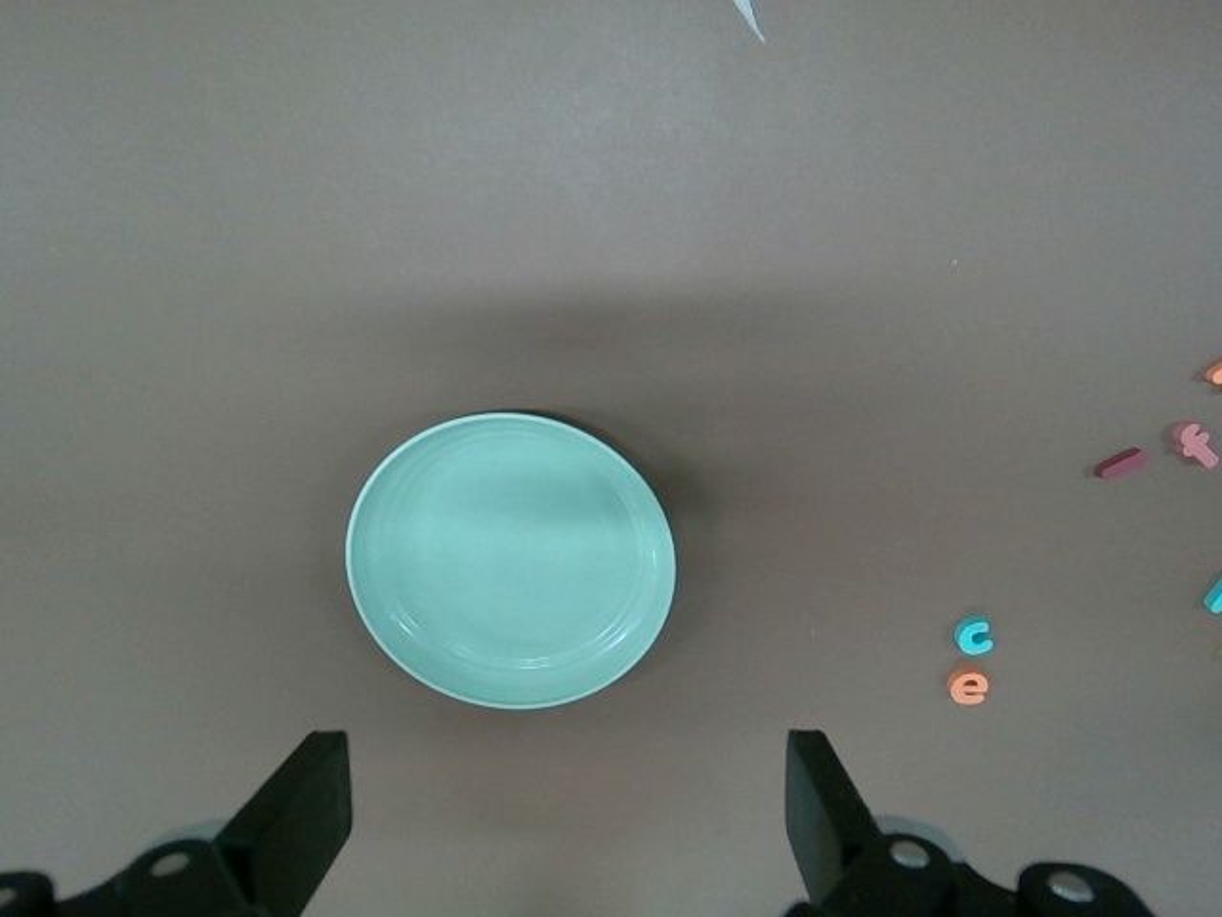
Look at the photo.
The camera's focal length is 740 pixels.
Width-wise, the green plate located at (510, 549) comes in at 7.8 inches.
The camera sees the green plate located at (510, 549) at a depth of 18.3 inches.
